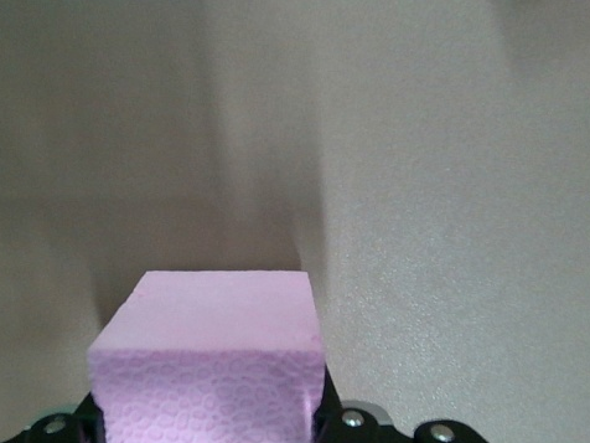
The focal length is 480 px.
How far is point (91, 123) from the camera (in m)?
0.177
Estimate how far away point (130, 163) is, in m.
0.178
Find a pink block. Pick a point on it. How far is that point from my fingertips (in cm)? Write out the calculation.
Where the fingertips would meet: pixel (219, 374), depth ≈ 16.4 cm
Pink block: pixel (207, 364), depth ≈ 11.4 cm
Forward = object depth - fingertip depth = 11.4 - 16.4 = -5.0 cm
Right of the fingertips ≈ 0.1 cm
Down from the fingertips ≈ -2.0 cm
Total distance = √(forward² + right² + down²) = √((-5.0)² + 0.1² + (-2.0)²) = 5.4 cm
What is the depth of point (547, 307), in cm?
17.8
